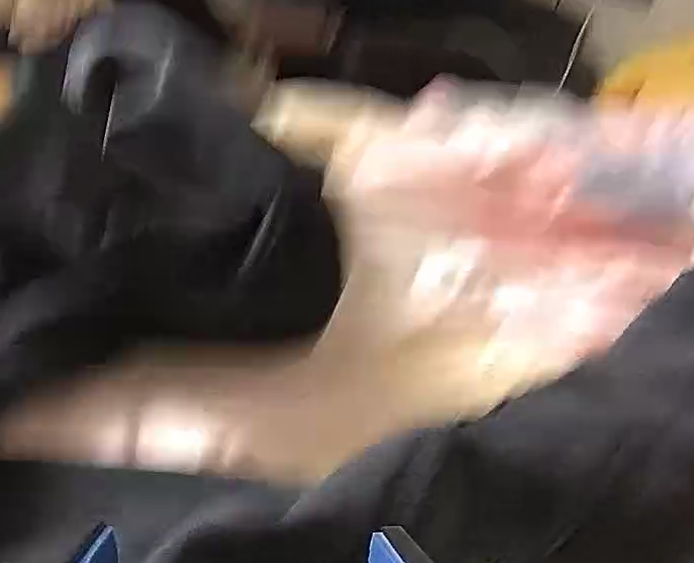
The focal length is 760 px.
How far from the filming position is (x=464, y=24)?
5.726 feet

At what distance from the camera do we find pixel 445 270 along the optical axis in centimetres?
49.8

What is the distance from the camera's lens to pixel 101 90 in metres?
0.317

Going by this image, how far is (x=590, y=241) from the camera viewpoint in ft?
1.997

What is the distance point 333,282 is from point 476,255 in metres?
0.212

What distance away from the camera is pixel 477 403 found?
14.54 inches

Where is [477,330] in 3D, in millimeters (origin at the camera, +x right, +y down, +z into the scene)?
(76, 28, 441)

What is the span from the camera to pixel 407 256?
505mm

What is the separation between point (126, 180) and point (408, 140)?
1.186ft

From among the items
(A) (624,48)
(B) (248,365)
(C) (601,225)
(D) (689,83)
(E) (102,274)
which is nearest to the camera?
(E) (102,274)

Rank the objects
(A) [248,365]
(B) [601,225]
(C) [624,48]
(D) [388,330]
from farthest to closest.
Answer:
(C) [624,48] > (B) [601,225] > (D) [388,330] > (A) [248,365]

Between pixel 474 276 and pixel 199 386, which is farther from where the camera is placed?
pixel 474 276

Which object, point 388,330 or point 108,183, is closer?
point 108,183

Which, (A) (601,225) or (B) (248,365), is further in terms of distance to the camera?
(A) (601,225)

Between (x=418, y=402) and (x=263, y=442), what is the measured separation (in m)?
0.088

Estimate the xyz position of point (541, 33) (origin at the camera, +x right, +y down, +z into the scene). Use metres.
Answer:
(0.442, -0.553, 1.596)

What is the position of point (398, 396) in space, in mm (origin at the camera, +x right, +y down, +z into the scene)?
(25, 54, 361)

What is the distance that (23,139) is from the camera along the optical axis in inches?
12.18

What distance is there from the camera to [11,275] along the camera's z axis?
1.124 ft

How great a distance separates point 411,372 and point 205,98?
0.167 meters

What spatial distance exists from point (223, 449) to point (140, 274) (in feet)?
0.265

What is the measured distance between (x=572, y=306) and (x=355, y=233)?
155mm

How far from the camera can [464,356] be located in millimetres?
408
